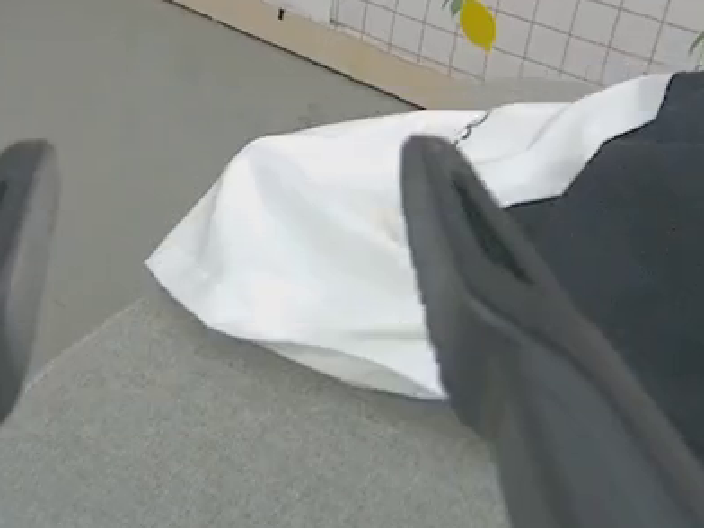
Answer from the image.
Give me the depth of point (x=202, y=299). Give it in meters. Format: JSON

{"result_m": 0.374}

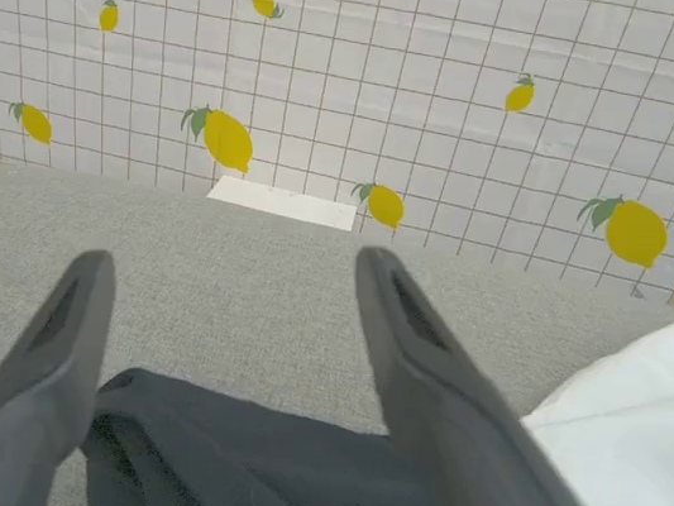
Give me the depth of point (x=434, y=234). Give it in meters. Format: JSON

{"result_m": 0.978}

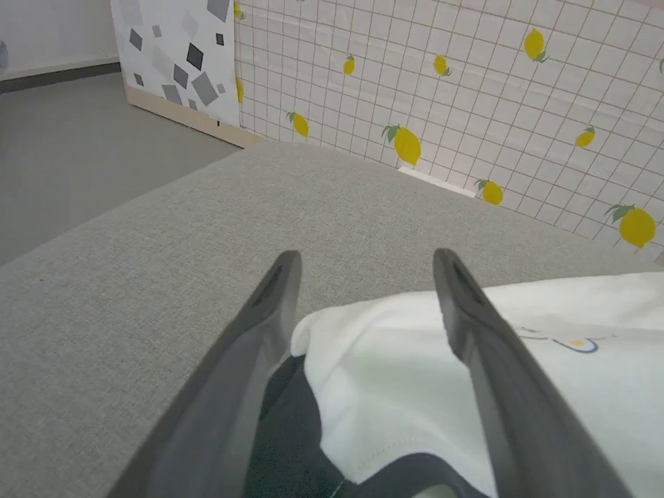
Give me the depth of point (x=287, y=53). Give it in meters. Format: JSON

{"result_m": 0.919}

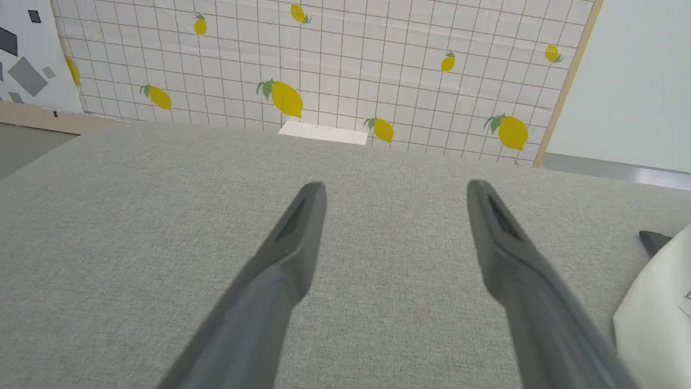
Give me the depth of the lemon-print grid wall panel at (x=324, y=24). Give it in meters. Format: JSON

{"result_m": 0.809}

